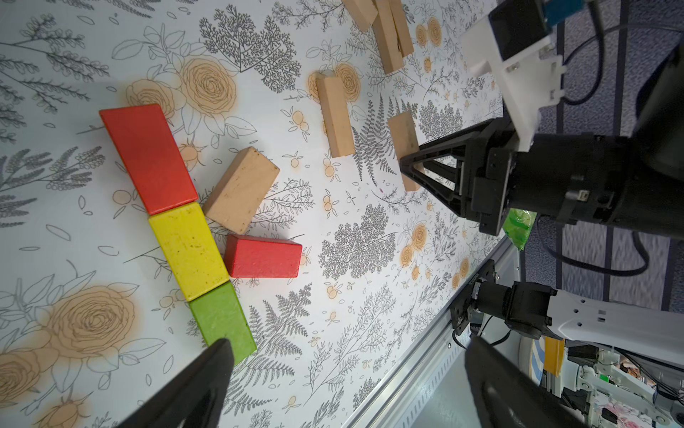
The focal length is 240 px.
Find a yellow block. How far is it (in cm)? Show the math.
Location: (179, 226)
Opposite edges: (172, 209), (209, 290)
Size in the image = sqrt((209 - 172)^2 + (290 - 209)^2) = 89 px
True size: about 5.8 cm
Depth = focal length * true size / size in the image = 240 * 5.8 / 89 = 15.6 cm
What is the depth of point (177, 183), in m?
0.156
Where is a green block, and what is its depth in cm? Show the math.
Location: (217, 309)
Opposite edges: (209, 292), (240, 361)
Size in the image = sqrt((240 - 209)^2 + (361 - 292)^2) = 76 px
True size: about 6.0 cm
Depth = focal length * true size / size in the image = 240 * 6.0 / 76 = 18.9 cm
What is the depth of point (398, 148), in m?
0.249
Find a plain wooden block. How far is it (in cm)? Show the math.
Location: (231, 205)
Opposite edges: (221, 224), (263, 155)
Size in the image = sqrt((263 - 221)^2 + (224 - 155)^2) = 81 px
True size: about 5.8 cm
Depth = focal length * true size / size in the image = 240 * 5.8 / 81 = 17.2 cm
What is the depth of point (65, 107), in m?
0.143
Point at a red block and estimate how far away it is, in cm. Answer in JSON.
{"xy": [139, 130], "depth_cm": 14.3}
